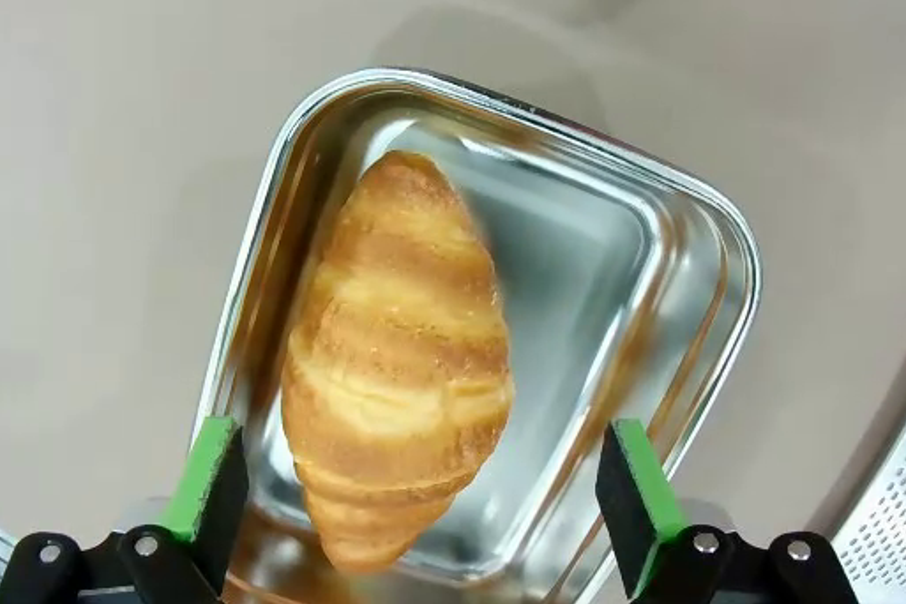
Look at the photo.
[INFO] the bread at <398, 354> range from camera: 169 millimeters
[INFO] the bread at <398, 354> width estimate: 67 millimeters
